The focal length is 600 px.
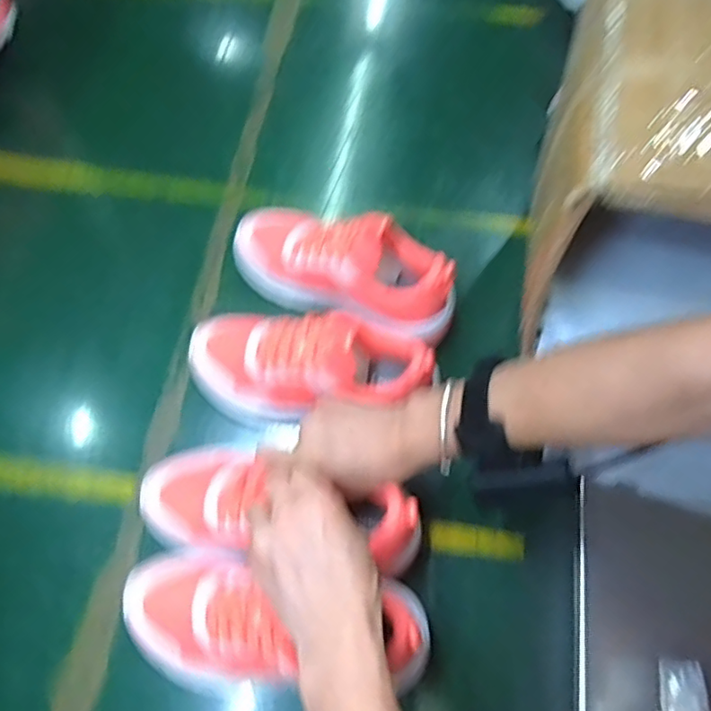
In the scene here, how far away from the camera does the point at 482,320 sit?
643 millimetres

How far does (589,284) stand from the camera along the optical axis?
0.444 metres

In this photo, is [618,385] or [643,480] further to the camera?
[643,480]

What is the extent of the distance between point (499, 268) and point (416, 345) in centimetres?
19.3

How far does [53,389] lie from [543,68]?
2.167ft

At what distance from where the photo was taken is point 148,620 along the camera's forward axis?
1.523 feet

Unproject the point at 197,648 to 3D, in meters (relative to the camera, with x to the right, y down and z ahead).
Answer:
(-0.118, 0.220, 0.451)

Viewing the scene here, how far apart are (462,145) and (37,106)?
639mm

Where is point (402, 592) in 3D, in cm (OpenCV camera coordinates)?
(3.7, 18.5, 46.9)

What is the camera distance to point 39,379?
62.3 centimetres

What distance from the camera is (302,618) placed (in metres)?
0.350

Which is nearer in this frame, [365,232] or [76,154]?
[365,232]

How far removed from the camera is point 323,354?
49.8 cm

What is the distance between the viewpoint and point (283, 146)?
72.4cm

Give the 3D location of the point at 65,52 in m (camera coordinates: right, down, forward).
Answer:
(-0.419, -0.437, 0.865)

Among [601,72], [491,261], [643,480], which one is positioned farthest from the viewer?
[491,261]

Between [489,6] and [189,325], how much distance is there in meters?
0.604

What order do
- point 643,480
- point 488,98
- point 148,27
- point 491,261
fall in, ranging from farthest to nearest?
point 148,27 > point 488,98 > point 491,261 > point 643,480

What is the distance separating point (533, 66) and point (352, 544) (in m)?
0.622

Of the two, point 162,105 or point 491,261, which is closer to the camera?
point 491,261

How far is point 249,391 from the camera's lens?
55.6 cm

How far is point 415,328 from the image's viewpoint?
0.574 meters

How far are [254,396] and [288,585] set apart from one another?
228 millimetres
